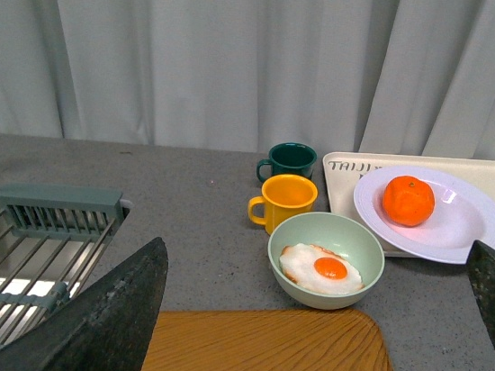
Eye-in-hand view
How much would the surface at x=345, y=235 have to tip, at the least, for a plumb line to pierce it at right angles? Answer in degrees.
66
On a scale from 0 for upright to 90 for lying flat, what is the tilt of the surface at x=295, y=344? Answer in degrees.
90
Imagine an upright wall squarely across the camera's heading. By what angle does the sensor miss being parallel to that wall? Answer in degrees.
33
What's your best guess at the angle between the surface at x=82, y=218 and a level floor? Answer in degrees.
88
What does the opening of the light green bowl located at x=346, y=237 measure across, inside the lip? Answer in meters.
0.12
